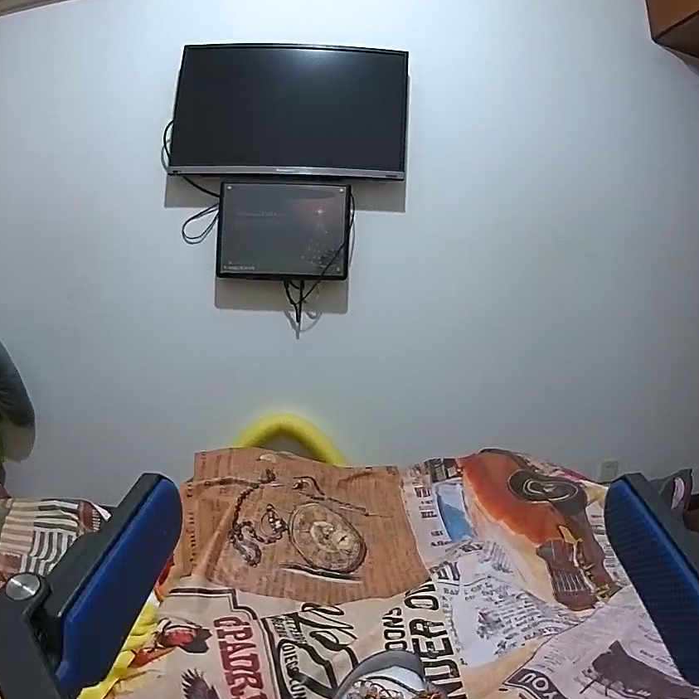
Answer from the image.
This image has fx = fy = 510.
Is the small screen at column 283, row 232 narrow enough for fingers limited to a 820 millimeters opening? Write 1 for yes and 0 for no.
1
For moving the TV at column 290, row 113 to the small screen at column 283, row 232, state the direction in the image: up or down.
down
